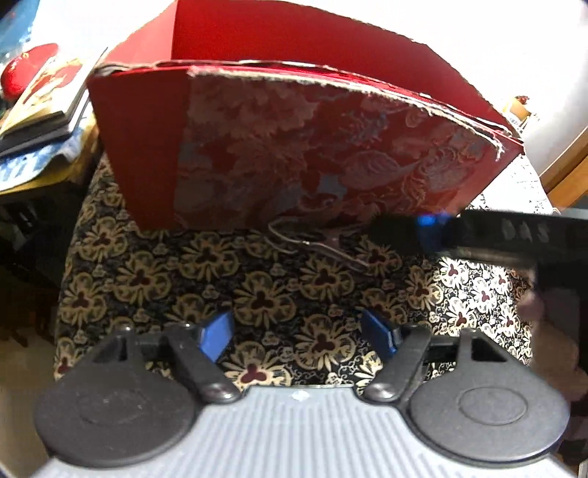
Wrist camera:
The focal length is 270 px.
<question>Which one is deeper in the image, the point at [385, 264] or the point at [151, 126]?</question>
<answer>The point at [385, 264]</answer>
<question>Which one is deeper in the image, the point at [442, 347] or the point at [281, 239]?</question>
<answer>The point at [281, 239]</answer>
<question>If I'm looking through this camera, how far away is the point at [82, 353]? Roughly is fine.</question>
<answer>Approximately 12 centimetres</answer>
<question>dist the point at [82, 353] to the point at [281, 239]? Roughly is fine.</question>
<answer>Approximately 17 centimetres</answer>
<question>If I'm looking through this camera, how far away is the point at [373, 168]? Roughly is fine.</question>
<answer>Approximately 16 centimetres</answer>
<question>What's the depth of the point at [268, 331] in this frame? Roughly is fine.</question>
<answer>Approximately 17 centimetres</answer>
